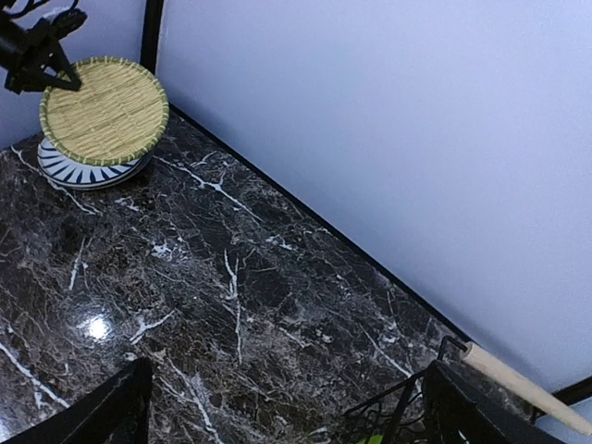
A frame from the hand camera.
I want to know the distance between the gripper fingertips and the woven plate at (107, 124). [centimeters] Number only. 38.7
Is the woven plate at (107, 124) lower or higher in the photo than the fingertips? higher
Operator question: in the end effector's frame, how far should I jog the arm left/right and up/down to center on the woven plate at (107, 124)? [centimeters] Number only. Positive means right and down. (-23.2, -5.1)
